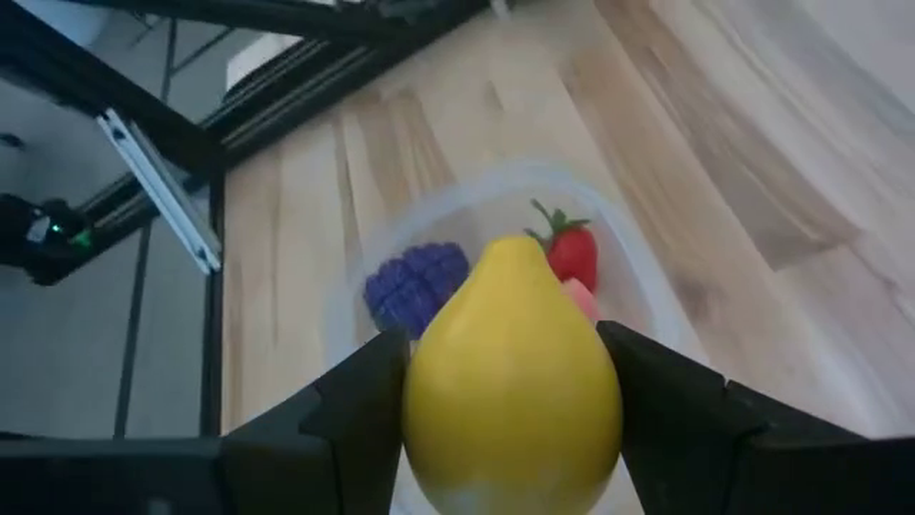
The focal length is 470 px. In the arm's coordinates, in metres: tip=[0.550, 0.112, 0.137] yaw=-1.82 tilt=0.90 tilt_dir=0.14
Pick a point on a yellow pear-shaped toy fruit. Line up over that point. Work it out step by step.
Yellow pear-shaped toy fruit: at (511, 375)
Where the gripper would land: (504, 339)
Gap right in the picture ≈ 0.010 m
Gap up in the picture ≈ -0.014 m
Picture right, in the arm's axes = (cos(yaw), sin(yaw)) = (cos(-1.82), sin(-1.82)) = (-0.247, -0.969)
Picture up, in the arm's axes = (-sin(yaw), cos(yaw)) = (0.969, -0.247)
Move = gap right * picture right + gap up * picture up = 0.010 * (-0.247, -0.969) + (-0.014) * (0.969, -0.247) = (-0.016, -0.006) m
New position = tip + move = (0.550, 0.112) + (-0.016, -0.006) = (0.534, 0.106) m
Length of the move = sqrt((-0.016)^2 + (-0.006)^2) = 0.017 m
Already lined up (within 0.02 m)? 0.017 < 0.02, so yes
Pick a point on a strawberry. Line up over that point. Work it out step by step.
Strawberry: at (574, 251)
Where the gripper would land: (504, 339)
Gap right in the picture ≈ -0.001 m
Gap up in the picture ≈ 0.074 m
Picture right, in the arm's axes = (cos(yaw), sin(yaw)) = (cos(-1.82), sin(-1.82)) = (-0.247, -0.969)
Picture up, in the arm's axes = (-sin(yaw), cos(yaw)) = (0.969, -0.247)
Move = gap right * picture right + gap up * picture up = -0.001 * (-0.247, -0.969) + 0.074 * (0.969, -0.247) = (0.072, -0.017) m
New position = tip + move = (0.550, 0.112) + (0.072, -0.017) = (0.622, 0.095) m
Length of the move = sqrt(0.072^2 + (-0.017)^2) = 0.074 m
Already lined up (within 0.02 m)? 0.074 >= 0.02, so no
